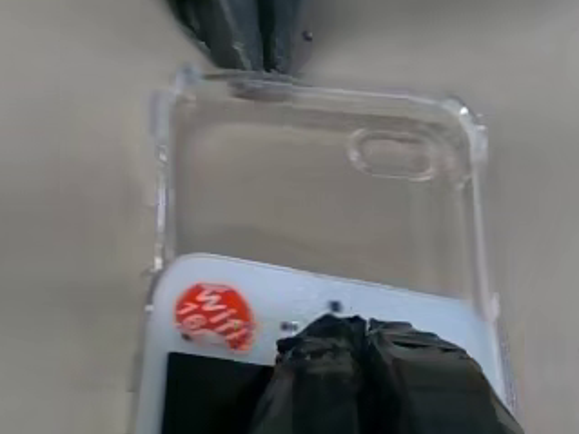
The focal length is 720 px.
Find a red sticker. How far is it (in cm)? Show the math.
Position in the image: (213, 315)
Edge pixels: (175, 305), (253, 323)
Apparent size = √((253 − 175)² + (323 − 305)²) = 80 px
Actual size ≈ 1.1 cm
Distance = focal length × actual size / apparent size = 720 × 1.1 / 80 = 9.9 cm
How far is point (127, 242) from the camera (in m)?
0.114
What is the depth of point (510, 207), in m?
0.131
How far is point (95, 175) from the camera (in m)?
0.116
